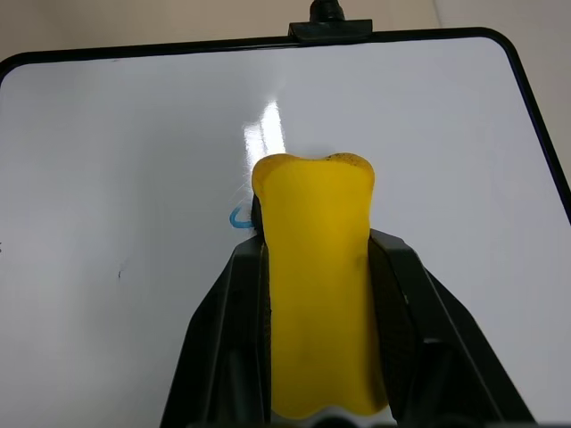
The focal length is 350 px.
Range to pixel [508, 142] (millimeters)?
121 mm, roughly.
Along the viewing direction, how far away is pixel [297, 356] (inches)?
3.2 in from the camera.
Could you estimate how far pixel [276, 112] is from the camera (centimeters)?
I'd estimate 11.8 cm.
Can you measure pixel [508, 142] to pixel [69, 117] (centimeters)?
My estimate is 14.6 cm.
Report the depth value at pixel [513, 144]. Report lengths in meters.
It's 0.121 m away.
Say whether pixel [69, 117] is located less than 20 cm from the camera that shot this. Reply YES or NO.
YES
